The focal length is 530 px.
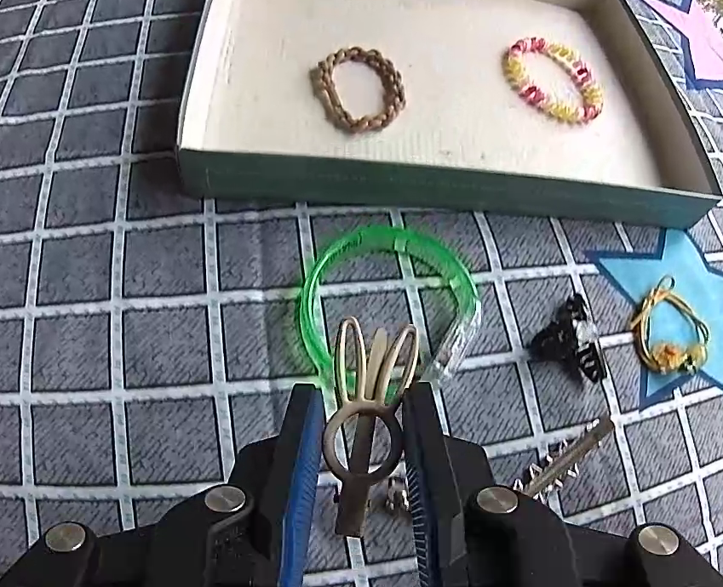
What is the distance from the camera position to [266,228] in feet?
0.761

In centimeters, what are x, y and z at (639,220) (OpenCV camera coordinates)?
(15.6, -3.9, 26.4)

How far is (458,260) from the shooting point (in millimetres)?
229

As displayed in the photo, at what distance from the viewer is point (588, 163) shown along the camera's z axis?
10.86 inches

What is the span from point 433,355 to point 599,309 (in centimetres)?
9.2

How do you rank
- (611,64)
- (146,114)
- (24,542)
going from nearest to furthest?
(24,542)
(146,114)
(611,64)

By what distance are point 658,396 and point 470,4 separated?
0.925 feet

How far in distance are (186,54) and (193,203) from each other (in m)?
0.107

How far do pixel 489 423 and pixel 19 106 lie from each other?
297 millimetres

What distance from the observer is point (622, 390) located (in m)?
0.226

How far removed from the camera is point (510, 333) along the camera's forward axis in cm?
23.0

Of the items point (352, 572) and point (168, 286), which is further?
point (168, 286)

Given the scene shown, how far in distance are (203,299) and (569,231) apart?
18.4cm

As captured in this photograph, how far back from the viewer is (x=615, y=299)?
9.70 inches

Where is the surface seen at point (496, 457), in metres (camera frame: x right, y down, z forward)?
(0.055, 0.068, 0.205)

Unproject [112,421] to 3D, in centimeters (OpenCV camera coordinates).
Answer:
(-9.9, 5.2, 18.8)

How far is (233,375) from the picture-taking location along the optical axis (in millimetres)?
203

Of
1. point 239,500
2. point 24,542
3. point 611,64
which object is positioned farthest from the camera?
point 611,64

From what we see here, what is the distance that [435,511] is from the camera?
2.98 inches

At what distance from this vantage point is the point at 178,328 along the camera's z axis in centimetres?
20.7

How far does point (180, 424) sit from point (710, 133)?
15.45 inches

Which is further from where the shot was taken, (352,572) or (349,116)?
(349,116)

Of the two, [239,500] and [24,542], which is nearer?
[239,500]
